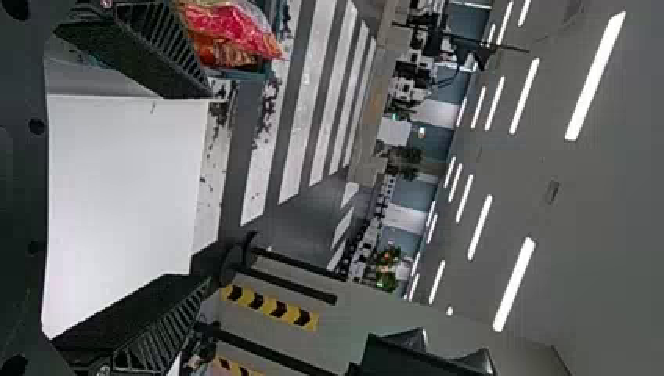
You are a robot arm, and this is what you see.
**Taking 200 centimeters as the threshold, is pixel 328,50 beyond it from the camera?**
Yes

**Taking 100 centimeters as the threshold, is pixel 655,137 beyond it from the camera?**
Yes

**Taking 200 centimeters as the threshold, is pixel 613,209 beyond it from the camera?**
Yes

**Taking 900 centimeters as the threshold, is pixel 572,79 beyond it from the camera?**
No

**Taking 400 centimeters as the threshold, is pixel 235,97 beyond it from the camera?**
No

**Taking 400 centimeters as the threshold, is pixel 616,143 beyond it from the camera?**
No

